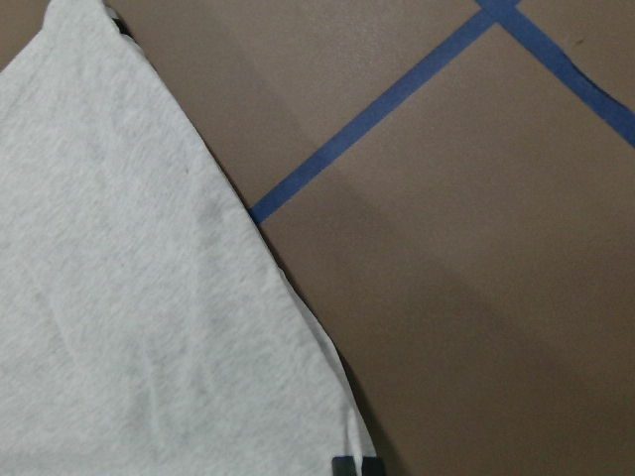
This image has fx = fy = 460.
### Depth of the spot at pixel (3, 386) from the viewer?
26.6 cm

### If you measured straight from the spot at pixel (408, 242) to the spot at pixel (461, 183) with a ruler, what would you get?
3.5 cm

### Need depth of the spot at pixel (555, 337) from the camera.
18.6 cm

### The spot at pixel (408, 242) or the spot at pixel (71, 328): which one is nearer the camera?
the spot at pixel (408, 242)

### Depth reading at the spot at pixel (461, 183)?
20.7 cm

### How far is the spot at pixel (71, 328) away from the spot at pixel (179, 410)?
8.2 cm

